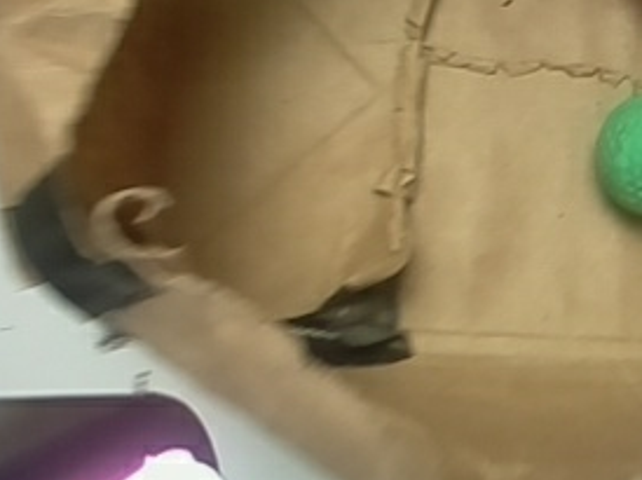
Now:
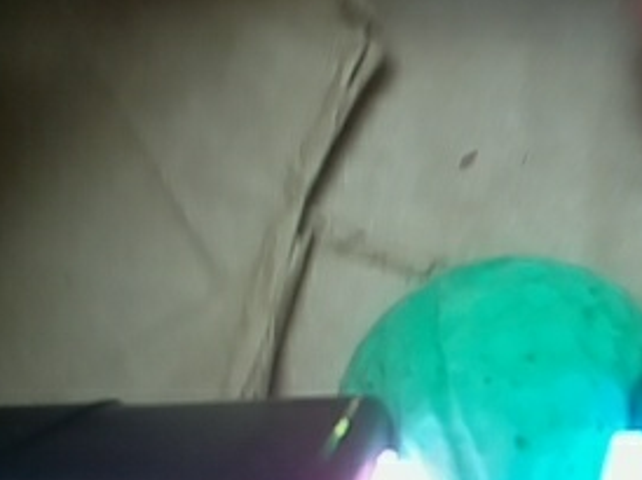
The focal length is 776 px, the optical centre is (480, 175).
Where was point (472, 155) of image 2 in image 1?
[509, 0]
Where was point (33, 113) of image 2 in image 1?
[242, 6]
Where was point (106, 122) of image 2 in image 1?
[289, 6]
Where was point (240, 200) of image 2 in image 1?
[380, 42]
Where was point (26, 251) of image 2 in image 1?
[259, 88]
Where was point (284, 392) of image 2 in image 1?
[427, 142]
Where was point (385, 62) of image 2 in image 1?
out of view
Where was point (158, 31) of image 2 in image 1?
out of view
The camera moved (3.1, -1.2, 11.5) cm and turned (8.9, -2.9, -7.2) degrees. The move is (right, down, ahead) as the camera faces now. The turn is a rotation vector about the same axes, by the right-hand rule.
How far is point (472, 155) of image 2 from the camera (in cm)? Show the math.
Match in image 1: (509, 0)
Lens distortion: small
Without the rotation = (509, 0) rotated by (-8.9, 2.9, 7.2) degrees = (561, 130)
Parallax in x = 561 - 472 = 89 px
Pixels from centre = 561 - 480 = 81 px
Depth = (focal length × move right - pixels from centre × move ahead) / parallax = (776 × 3.1 - 81 × 11.5) / 89 = (2405.6 - 931.5) / 89 = 1474.1 / 89 = 16.6 cm
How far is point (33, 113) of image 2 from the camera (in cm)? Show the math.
Match in image 1: (242, 6)
Lens distortion: too large to triangulate
Depth by eye ≈ 15.9 cm
